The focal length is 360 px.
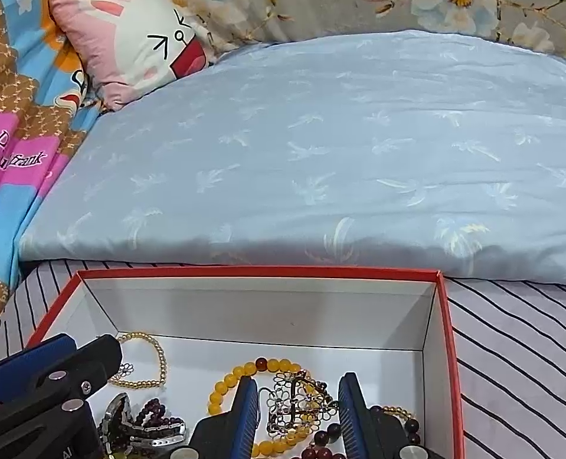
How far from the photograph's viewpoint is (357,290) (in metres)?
0.183

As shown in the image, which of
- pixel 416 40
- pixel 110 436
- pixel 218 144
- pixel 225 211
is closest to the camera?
pixel 110 436

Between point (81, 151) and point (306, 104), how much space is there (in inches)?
14.58

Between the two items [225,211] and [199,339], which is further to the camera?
[225,211]

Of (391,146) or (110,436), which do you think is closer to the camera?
(110,436)

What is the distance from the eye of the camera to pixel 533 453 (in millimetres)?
131

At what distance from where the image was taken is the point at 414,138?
365mm

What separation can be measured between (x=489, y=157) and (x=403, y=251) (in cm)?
17.7

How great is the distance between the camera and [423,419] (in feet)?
0.542

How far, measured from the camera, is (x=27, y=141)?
0.499m

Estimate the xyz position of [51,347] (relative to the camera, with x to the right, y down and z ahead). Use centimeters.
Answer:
(-11.0, 5.0, 14.0)

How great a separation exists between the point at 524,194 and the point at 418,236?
4.88 inches

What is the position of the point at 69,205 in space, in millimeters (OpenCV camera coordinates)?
(-252, -39, 383)

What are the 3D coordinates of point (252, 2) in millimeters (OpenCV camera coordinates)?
(-87, -624, 852)

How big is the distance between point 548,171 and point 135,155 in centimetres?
48.3

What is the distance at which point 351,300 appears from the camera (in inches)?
7.43

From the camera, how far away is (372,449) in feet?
0.235

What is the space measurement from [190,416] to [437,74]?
0.659m

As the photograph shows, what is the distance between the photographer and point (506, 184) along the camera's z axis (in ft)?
0.911

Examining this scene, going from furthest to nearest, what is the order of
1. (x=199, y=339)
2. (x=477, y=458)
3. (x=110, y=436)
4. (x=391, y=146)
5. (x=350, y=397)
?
(x=391, y=146), (x=199, y=339), (x=110, y=436), (x=477, y=458), (x=350, y=397)

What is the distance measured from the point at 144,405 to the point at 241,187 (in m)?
0.200

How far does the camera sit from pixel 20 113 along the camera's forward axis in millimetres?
495
